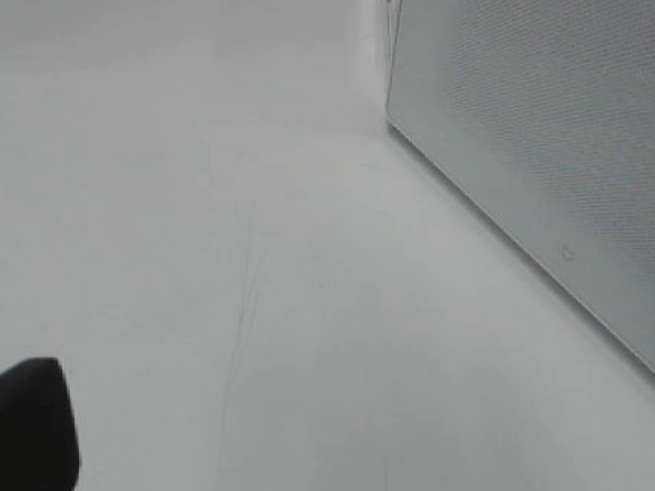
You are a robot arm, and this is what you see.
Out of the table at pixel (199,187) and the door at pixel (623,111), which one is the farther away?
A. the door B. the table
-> B.
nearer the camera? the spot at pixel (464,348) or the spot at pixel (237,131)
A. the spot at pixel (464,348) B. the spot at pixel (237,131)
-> A.
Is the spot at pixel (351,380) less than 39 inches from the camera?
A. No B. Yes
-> B.
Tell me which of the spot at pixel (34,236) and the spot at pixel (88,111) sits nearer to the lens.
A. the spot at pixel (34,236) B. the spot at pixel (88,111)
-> A.
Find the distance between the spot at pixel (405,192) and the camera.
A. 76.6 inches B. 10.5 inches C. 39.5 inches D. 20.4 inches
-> D.
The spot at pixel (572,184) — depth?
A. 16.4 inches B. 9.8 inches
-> A.
